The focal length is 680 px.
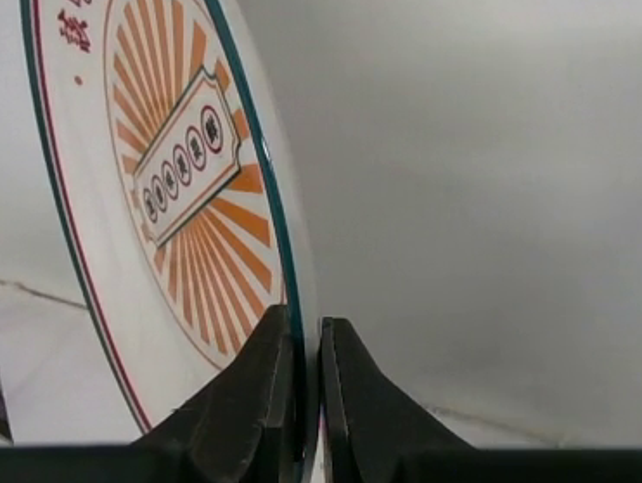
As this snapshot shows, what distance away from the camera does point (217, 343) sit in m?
0.21

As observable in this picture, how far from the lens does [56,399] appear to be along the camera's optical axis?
0.45m

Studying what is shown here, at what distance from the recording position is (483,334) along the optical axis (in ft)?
0.86

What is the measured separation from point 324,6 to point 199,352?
0.461 ft

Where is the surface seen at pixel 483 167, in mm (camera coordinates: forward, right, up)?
(245, 58, 27)

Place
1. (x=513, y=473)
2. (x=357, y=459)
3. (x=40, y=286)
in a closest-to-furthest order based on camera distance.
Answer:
(x=513, y=473) → (x=357, y=459) → (x=40, y=286)

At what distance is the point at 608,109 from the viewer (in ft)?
0.71

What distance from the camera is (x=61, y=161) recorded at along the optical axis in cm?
26.0

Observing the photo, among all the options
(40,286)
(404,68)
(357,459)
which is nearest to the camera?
(357,459)

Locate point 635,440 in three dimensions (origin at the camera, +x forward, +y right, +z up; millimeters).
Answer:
(238, 110, -69)

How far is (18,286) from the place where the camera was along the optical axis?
1.478ft

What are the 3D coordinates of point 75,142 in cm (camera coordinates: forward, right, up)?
(25.0, -9.1, 3.7)

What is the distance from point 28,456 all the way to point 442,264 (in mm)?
238

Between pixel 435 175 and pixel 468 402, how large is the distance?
0.302 ft

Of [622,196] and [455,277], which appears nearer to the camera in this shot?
[622,196]

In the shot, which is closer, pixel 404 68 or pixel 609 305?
pixel 609 305

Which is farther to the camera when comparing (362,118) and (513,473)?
(362,118)

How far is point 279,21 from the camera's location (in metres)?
0.28

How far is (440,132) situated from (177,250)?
0.10 meters

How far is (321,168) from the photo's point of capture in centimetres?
28.5

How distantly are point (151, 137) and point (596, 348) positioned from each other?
0.17 meters

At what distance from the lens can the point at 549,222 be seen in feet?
0.78

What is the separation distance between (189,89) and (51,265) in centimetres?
28.1
